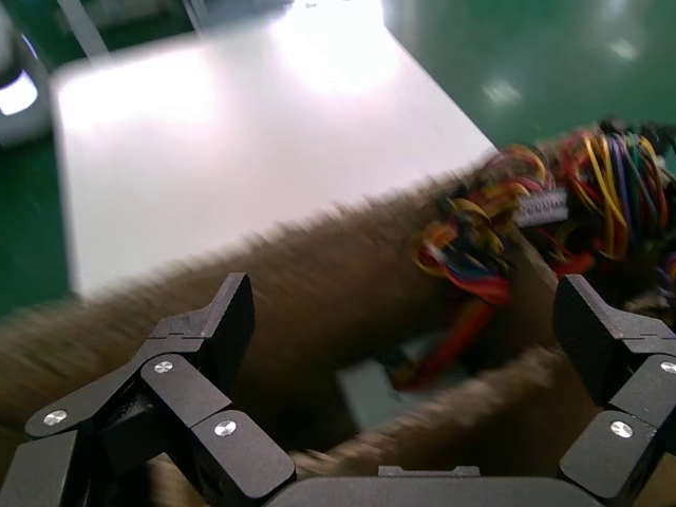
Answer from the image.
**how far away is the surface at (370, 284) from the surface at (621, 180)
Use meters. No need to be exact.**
~0.15 meters

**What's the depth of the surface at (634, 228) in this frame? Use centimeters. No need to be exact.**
The depth is 23 centimeters.

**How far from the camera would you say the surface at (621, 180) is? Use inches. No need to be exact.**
Depth: 9 inches.

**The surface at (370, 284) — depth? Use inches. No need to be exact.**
11 inches, roughly.

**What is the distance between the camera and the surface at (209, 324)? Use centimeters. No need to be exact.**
Approximately 12 centimeters.

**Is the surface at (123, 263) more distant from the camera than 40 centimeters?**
yes

